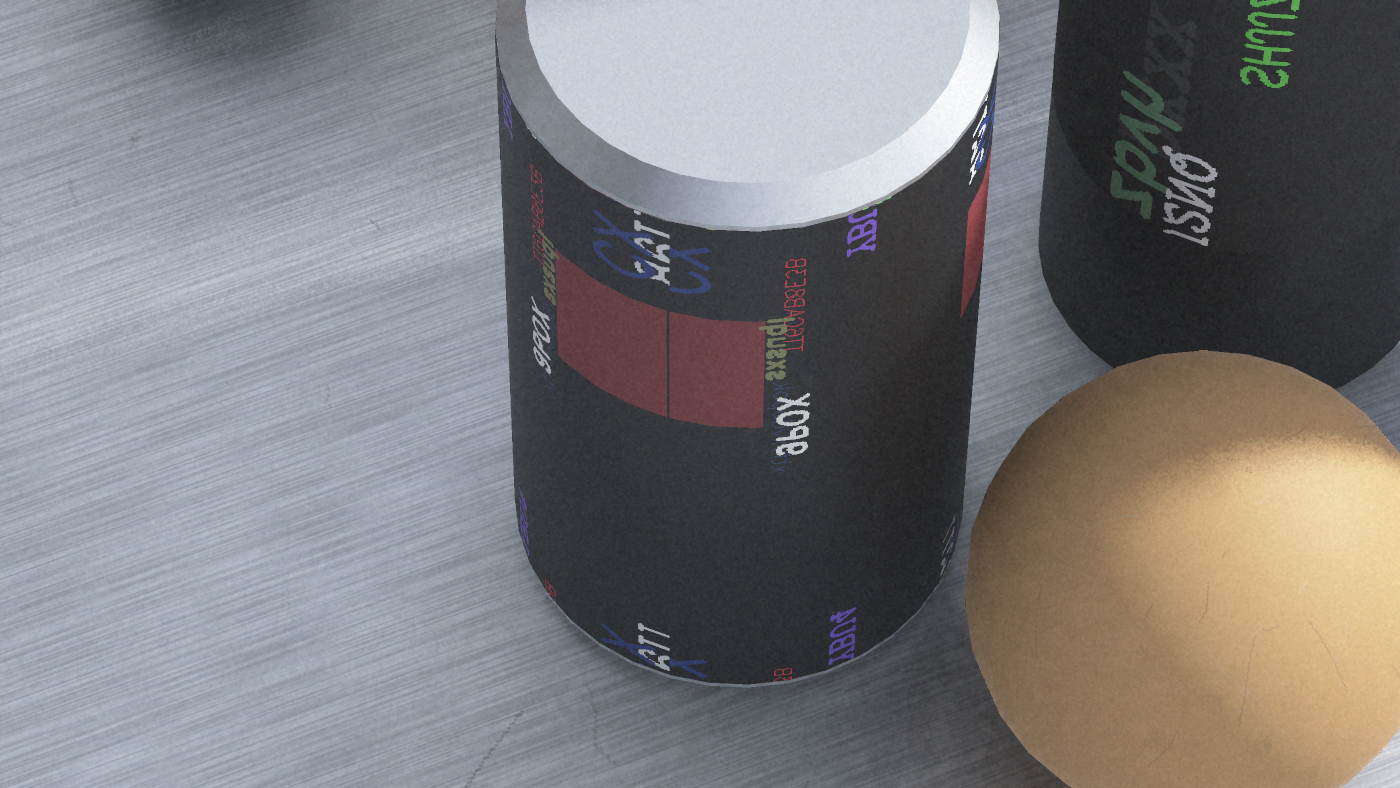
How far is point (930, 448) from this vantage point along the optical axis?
783 mm

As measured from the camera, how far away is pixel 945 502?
80.3 centimetres

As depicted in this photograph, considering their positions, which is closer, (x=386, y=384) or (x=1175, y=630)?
(x=1175, y=630)

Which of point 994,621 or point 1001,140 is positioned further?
point 1001,140

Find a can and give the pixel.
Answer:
[742, 316]

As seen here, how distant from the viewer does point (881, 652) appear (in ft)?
2.690

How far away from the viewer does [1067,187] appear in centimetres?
82.9

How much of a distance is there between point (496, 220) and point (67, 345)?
0.068 m

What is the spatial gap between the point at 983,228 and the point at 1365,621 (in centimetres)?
7.4

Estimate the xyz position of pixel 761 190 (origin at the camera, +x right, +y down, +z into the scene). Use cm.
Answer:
(0.8, -2.6, 71.6)

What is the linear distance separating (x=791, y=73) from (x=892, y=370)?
51 millimetres

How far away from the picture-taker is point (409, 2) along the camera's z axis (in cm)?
88.6

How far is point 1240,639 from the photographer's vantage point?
754 millimetres

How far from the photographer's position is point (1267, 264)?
813 millimetres

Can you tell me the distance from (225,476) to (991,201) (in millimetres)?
126

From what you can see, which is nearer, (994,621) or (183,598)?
(994,621)

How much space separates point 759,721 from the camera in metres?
0.813

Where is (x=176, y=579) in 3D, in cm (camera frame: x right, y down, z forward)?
(-7.7, 2.7, 82.6)
